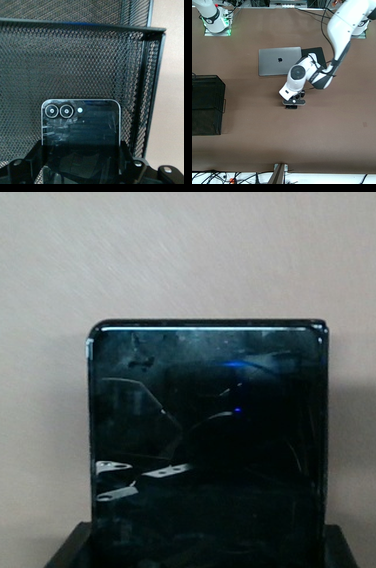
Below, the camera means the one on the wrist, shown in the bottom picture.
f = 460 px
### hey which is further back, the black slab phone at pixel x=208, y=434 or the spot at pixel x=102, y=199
The spot at pixel x=102, y=199.

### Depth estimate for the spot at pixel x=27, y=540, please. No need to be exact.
Approx. 17 cm.

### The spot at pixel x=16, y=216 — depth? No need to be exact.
Approx. 16 cm.

